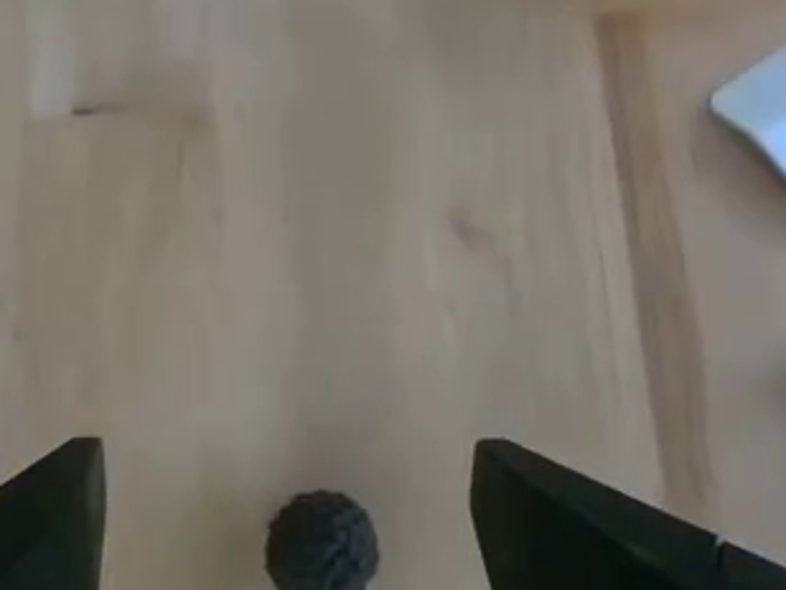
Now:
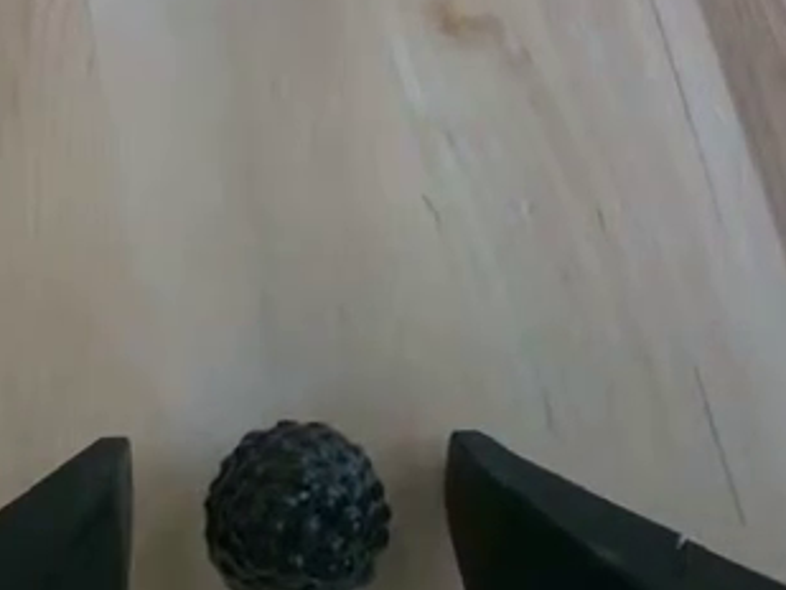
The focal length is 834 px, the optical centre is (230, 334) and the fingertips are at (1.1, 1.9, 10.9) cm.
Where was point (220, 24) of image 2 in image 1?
[303, 205]
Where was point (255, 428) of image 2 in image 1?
[301, 491]
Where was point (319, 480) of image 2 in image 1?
[341, 534]
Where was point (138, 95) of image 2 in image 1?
[242, 245]
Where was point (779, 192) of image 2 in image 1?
[657, 384]
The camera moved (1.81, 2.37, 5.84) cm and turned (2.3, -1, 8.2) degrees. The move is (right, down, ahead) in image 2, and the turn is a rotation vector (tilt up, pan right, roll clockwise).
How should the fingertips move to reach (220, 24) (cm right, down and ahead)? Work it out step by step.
Same point in image 1: (303, 205)
Lens distortion: small
With the camera's turn undone = (303, 205) rotated by (-2.3, 1, -8.2) degrees = (300, 229)
Disparity in y = 229 − 24 = 205 px
Pixels from centre = 229 − 334 = -105 px
Depth = (focal length × move down − pixels from centre × move ahead) / disparity = (834 × 2.37 − (-105) × 5.84) / 205 = (1976.58 − (-613.2)) / 205 = 2589.78 / 205 = 12.6 cm
Right of the camera = (x − centre x) × depth / focal length = (220 − 230) × 12.6 / 834 = -0.2 cm
Down from the camera = (y − centre y) × depth / focal length = (24 − 334) × 12.6 / 834 = -4.7 cm
Offset = (right, down, depth) − fingertips = (-0.2, -4.7, 12.6) − (1.1, 1.9, 10.9) = (-1.3, -6.6, 1.7) cm
If I closed now, would that point be between the fingertips? no
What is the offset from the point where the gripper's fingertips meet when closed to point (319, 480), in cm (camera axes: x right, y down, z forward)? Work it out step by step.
Same point in image 1: (341, 534)
Lens distortion: small
With the camera's turn undone = (341, 534) rotated by (-2.3, 1, -8.2) degrees = (387, 551)
Disparity in y = 551 − 480 = 71 px
Pixels from centre = 551 − 334 = 217 px
Depth = (focal length × move down − pixels from centre × move ahead) / disparity = (834 × 2.37 − 217 × 5.84) / 71 = (1976.58 − 1267.28) / 71 = 709.3 / 71 = 10.0 cm
Right of the camera = (x − centre x) × depth / focal length = (319 − 230) × 10.0 / 834 = 1.1 cm
Down from the camera = (y − centre y) × depth / focal length = (480 − 334) × 10.0 / 834 = 1.8 cm
Offset = (right, down, depth) − fingertips = (1.1, 1.8, 10.0) − (1.1, 1.9, 10.9) = (0.0, -0.1, -0.9) cm
If I closed now, would that point be between the fingertips? yes
